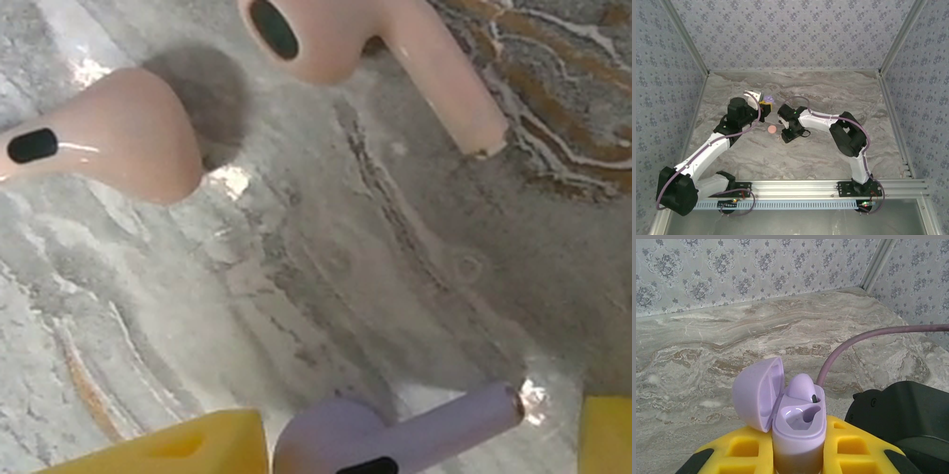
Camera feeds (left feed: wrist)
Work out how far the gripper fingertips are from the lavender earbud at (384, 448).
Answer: 0.8 cm
